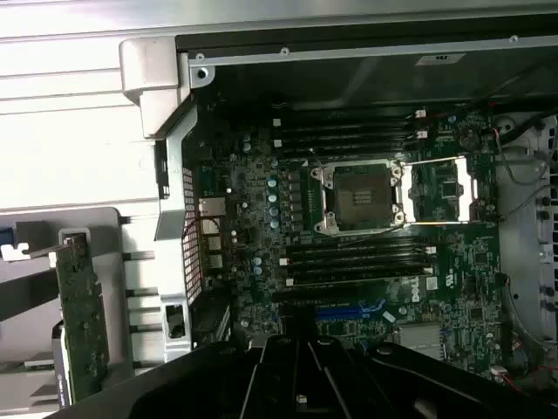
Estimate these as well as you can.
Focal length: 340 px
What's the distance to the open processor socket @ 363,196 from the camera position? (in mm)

The depth is 353 mm.

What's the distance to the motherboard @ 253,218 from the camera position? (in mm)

The depth is 353 mm.

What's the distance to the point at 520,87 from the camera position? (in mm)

The depth is 315 mm.

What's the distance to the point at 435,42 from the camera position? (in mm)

The depth is 204 mm.

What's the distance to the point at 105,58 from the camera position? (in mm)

The depth is 363 mm.

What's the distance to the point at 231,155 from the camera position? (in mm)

The depth is 350 mm.

